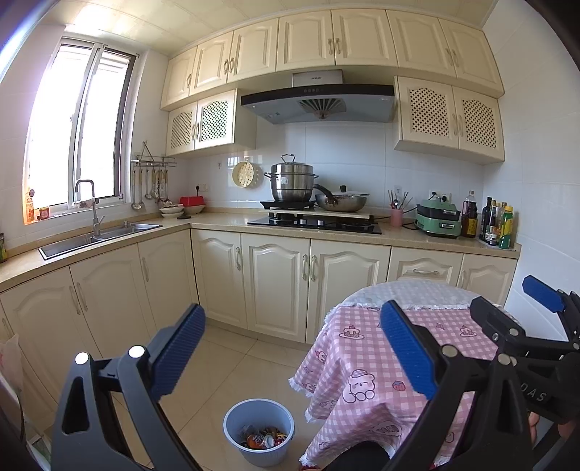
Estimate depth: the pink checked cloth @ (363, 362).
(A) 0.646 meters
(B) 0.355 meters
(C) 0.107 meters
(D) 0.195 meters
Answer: B
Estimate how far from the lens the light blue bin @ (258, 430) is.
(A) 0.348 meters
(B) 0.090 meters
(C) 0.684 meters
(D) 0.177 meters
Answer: C
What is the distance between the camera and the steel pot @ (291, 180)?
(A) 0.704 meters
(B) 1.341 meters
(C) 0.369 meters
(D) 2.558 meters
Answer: B
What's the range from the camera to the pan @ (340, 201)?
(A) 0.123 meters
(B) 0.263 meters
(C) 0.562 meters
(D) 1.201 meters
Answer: D
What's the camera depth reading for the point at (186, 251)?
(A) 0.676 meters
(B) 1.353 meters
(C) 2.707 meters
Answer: B
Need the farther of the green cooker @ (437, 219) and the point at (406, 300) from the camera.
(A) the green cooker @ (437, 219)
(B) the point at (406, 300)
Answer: A
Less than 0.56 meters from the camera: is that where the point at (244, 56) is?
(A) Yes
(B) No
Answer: B
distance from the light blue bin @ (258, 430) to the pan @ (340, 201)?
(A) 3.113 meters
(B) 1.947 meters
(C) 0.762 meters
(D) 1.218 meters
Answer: D
